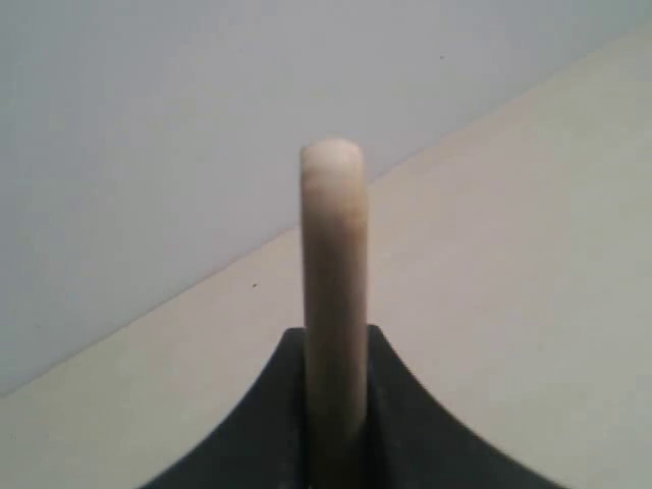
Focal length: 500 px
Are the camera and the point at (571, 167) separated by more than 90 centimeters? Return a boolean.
False
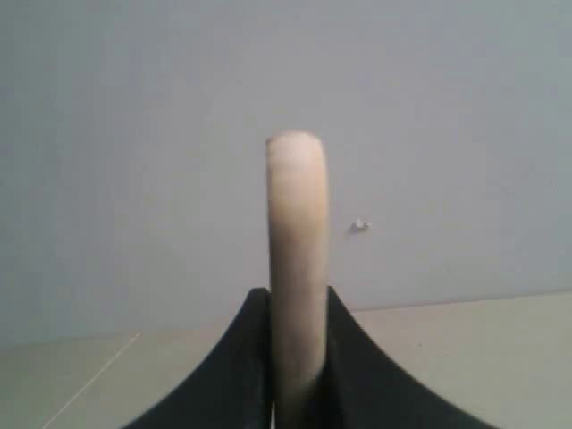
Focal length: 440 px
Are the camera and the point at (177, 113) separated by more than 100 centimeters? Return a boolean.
False
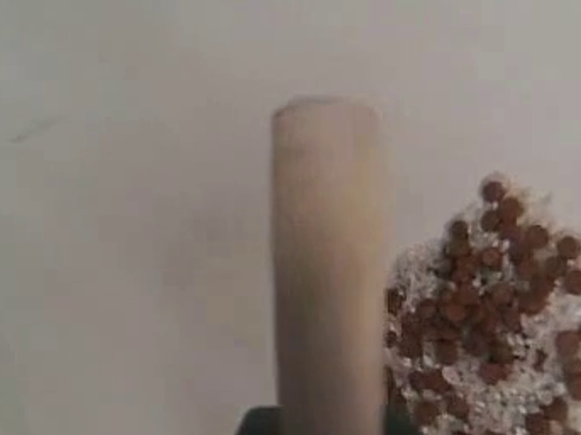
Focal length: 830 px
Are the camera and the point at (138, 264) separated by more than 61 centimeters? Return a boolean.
False
